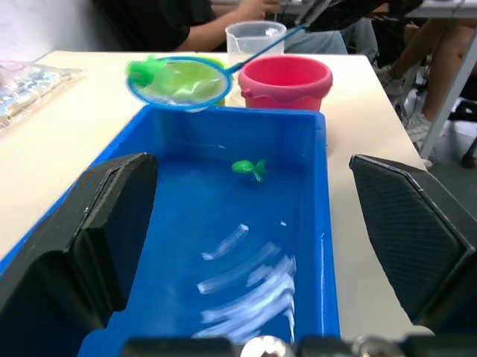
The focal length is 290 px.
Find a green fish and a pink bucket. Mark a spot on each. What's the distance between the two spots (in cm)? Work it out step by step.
Green fish: pixel (244, 166), depth ≈ 32.0 cm
Pink bucket: pixel (282, 77), depth ≈ 37.3 cm
Difference across the image ≈ 12.7 cm
Depth difference = 37.3 − 32.0 = 5.3 cm
Total distance = √(difference across the image² + depth difference²) = √(12.7² + 5.3²) = 13.8 cm
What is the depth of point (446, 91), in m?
1.20
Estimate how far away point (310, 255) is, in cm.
19.0
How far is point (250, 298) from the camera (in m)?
0.22
